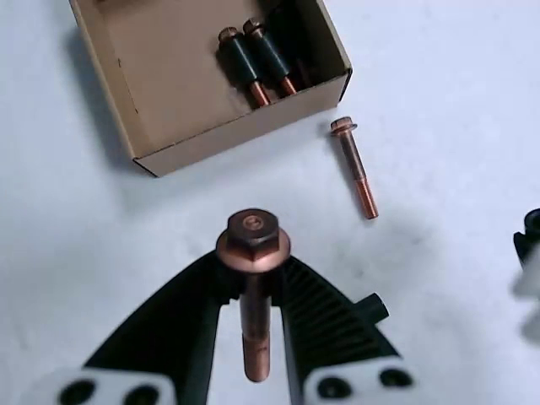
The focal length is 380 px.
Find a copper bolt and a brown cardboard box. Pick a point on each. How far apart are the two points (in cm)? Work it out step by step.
Copper bolt: at (354, 167), depth ≈ 28.0 cm
Brown cardboard box: at (170, 76), depth ≈ 30.1 cm
Difference across the image ≈ 15.9 cm
Depth difference = 30.1 − 28.0 = 2.1 cm
Total distance = √(difference across the image² + depth difference²) = √(15.9² + 2.1²) = 16.0 cm
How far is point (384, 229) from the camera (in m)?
0.281
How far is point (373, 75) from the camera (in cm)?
29.7
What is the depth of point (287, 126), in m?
0.294
